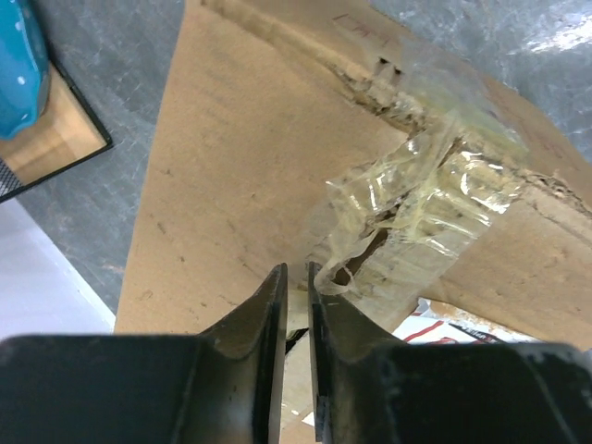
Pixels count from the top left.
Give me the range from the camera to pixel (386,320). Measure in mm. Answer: 153 mm.
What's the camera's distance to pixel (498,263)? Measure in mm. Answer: 127 mm.
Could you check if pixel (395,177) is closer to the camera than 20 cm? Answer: Yes.
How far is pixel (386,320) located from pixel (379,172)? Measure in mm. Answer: 67 mm.
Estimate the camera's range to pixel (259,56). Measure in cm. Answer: 11.4 cm.
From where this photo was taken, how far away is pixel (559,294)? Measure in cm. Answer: 12.7 cm.
